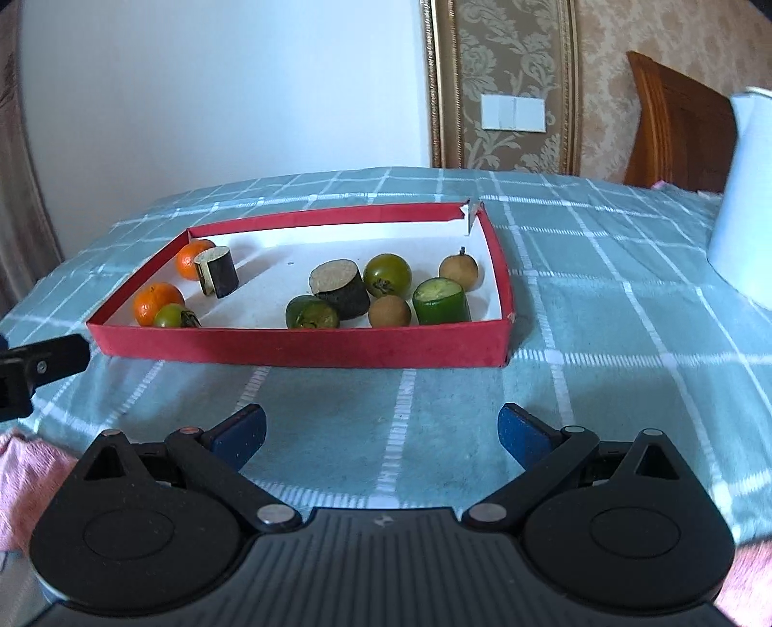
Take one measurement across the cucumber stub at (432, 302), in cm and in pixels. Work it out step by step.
Physical size ≈ 3.2 cm
Edges: (413, 306), (465, 297)
Size in the image = √((465 − 413)² + (306 − 297)²) = 53 px
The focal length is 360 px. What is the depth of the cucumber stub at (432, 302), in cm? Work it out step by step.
Depth = focal length × physical size / size in the image = 360 × 3.2 / 53 = 21.7 cm
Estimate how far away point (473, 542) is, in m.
0.049
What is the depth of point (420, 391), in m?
0.193
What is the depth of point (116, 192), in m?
0.794
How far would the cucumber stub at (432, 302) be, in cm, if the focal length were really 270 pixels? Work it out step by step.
Depth = focal length × physical size / size in the image = 270 × 3.2 / 53 = 16.3 cm
